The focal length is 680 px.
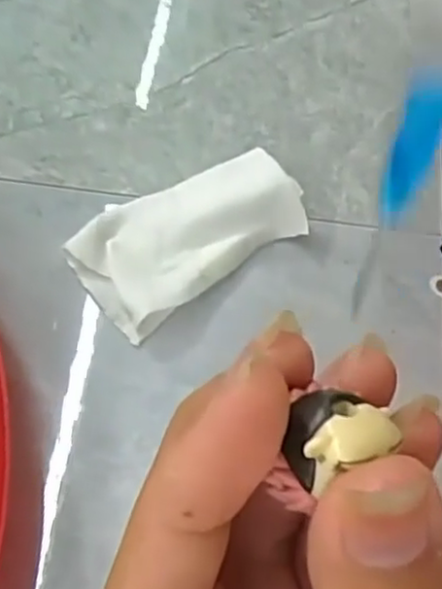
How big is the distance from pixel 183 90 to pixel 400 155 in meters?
0.14

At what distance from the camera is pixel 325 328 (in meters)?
0.19

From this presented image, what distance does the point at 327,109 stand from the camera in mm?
218

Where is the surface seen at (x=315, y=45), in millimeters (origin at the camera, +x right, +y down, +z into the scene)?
(31, -82, 230)

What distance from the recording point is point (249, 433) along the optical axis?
91 mm

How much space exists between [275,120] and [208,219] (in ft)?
0.15

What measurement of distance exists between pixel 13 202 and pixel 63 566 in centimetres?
10.2

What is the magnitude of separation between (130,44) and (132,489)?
14.4cm

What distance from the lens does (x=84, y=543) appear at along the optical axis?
15.9 cm

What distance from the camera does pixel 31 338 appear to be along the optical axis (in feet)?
0.59

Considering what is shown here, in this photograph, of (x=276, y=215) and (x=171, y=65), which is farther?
(x=171, y=65)

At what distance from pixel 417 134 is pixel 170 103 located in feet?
0.45

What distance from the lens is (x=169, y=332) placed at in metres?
0.18

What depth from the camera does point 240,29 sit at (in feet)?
0.76

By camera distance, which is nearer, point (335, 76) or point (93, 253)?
point (93, 253)

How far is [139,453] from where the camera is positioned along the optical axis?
0.557 feet

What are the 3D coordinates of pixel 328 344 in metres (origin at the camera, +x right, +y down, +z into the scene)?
(0.028, 0.013, 0.185)

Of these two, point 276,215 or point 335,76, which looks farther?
point 335,76

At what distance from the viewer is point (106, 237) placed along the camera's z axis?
19.0 cm

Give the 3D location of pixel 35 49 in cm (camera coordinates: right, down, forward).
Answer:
(-6.1, -8.1, 22.1)
